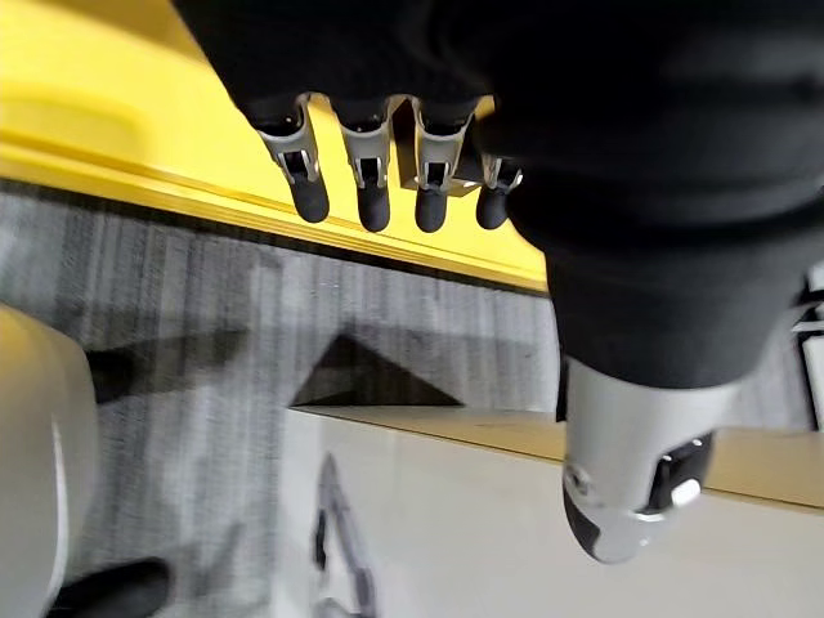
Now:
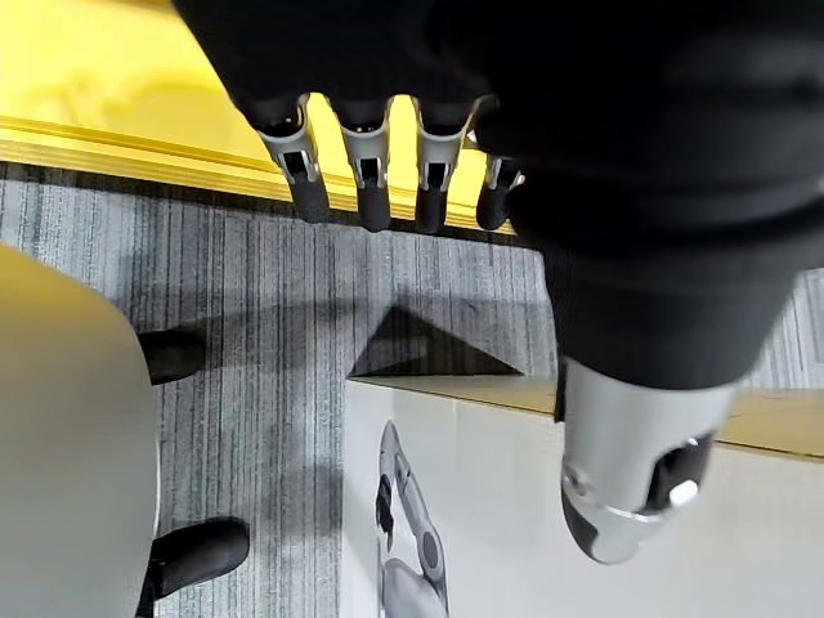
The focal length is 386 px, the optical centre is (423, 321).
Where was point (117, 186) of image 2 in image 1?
[50, 195]
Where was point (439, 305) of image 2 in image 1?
[386, 335]
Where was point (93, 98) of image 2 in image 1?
[35, 110]
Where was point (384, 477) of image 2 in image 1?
[320, 511]
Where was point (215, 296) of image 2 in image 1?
[149, 317]
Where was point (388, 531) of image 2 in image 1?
[321, 568]
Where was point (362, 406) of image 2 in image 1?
[301, 436]
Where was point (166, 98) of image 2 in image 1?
[115, 117]
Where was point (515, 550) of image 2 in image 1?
[447, 581]
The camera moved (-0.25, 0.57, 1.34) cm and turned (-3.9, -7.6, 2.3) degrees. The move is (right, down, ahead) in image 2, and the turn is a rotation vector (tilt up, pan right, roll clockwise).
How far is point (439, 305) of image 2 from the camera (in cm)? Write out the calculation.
Same point in image 1: (386, 335)
Lens distortion: small
Without the rotation = (386, 335) rotated by (3.9, 7.6, -2.3) degrees = (437, 309)
Disparity in y = 309 − 305 = 4 px, too small to triangulate
Estimated depth ≈ 65.4 cm
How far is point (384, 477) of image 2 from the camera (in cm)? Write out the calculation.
Same point in image 1: (320, 511)
Lens distortion: small
Without the rotation = (320, 511) rotated by (3.9, 7.6, -2.3) degrees = (382, 478)
Disparity in x = 382 − 384 = -2 px, too small to triangulate
Estimated depth ≈ 41.5 cm
